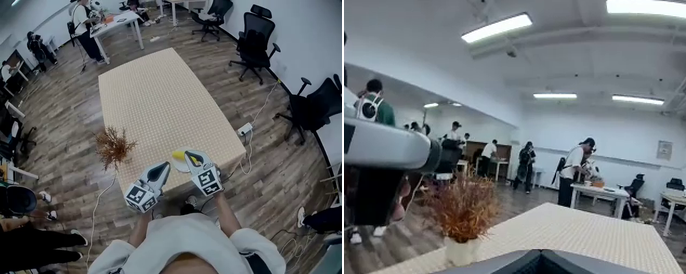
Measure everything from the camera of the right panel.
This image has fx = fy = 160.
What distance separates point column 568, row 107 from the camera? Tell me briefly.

The depth is 5.32 m.

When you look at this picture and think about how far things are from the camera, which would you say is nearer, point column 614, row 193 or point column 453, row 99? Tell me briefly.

Point column 614, row 193 is nearer the lens.

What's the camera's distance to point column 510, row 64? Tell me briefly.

The camera is 4.25 m from point column 510, row 64.

